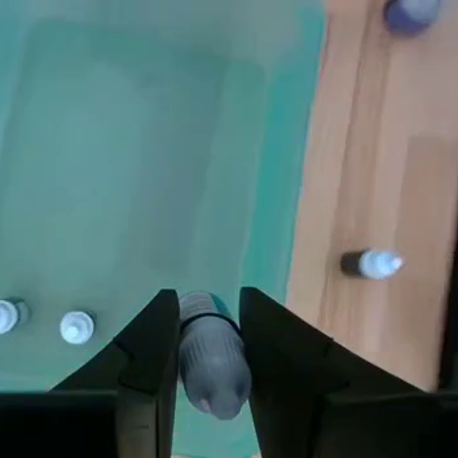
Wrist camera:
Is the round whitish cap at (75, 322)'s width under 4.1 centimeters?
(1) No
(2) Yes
2
